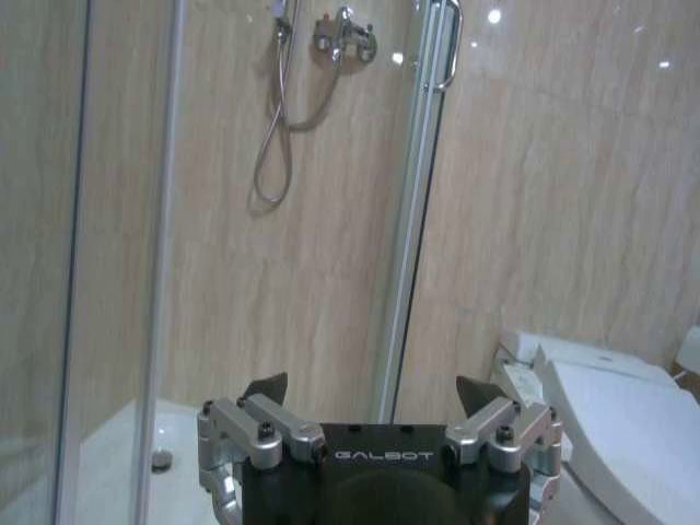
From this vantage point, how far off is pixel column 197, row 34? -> about 112.2 cm
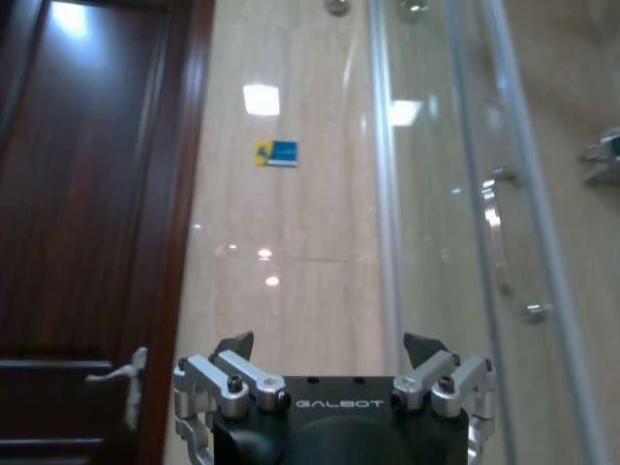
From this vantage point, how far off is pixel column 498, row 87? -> about 49.0 cm
